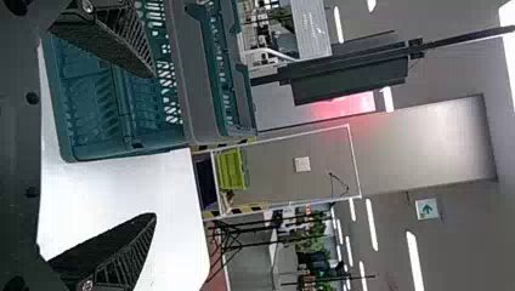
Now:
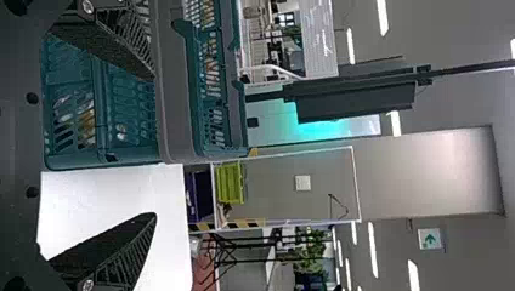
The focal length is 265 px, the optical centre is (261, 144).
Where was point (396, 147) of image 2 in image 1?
[390, 122]
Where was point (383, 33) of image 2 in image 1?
[370, 8]
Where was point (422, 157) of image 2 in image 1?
[416, 130]
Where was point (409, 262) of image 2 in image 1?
[408, 233]
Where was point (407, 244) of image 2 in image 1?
[405, 215]
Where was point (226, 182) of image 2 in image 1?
[227, 169]
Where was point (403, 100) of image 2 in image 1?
[397, 74]
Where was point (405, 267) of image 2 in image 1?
[403, 238]
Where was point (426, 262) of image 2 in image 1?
[424, 232]
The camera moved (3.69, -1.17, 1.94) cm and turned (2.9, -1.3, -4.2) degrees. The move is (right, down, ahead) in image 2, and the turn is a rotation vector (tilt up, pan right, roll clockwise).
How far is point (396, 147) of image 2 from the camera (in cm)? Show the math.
Same point in image 1: (390, 122)
Lens distortion: small
Without the rotation = (390, 122) rotated by (-2.9, 1.3, 4.2) degrees = (398, 145)
Disparity in x = 398 - 396 = 2 px, too small to triangulate
Estimated depth ≈ 221.6 cm
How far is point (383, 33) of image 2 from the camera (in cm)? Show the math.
Same point in image 1: (370, 8)
Lens distortion: small
Without the rotation = (370, 8) rotated by (-2.9, 1.3, 4.2) degrees = (384, 32)
Disparity in x = 384 - 383 = 1 px, too small to triangulate
Estimated depth ≈ 429.7 cm
